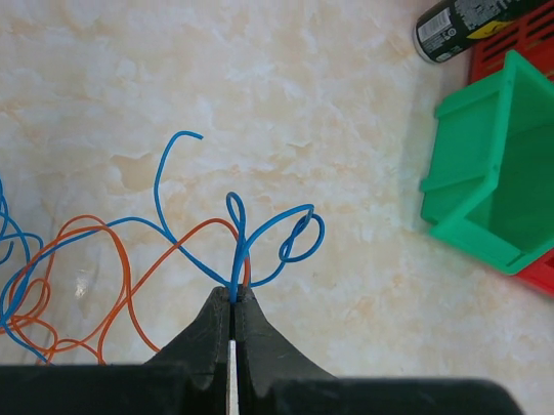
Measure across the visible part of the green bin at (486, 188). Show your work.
Physical span ≈ 18.0 cm
Opposite edges: (487, 78), (487, 262)
Span in the image = 262 - 78 = 184 px
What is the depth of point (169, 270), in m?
0.297
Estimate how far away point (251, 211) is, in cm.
32.9
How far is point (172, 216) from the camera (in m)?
0.302
